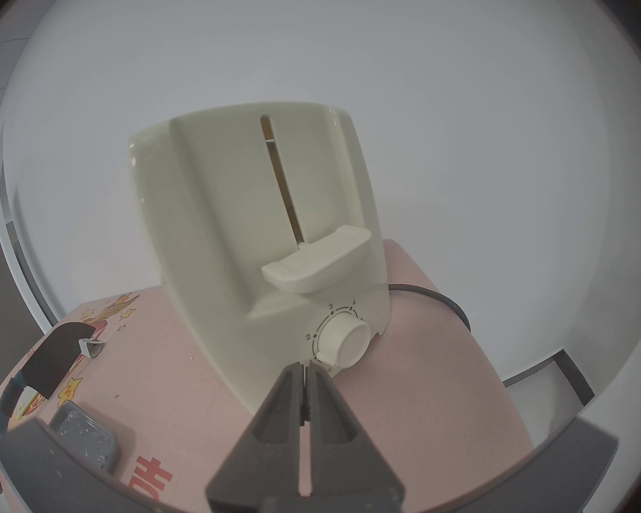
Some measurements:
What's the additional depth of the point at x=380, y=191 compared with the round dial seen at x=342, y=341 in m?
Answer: Approximately 0.208 m.
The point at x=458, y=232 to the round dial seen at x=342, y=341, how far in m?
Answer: Roughly 0.339 m.
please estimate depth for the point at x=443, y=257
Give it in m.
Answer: Maybe 0.333 m.
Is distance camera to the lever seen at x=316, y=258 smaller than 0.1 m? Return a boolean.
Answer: true
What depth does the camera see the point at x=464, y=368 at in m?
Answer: I'd say 0.098 m.
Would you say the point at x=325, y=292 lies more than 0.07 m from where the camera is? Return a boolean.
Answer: true
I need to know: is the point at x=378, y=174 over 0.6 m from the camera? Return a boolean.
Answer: false
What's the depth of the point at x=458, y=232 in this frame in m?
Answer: Around 0.314 m.
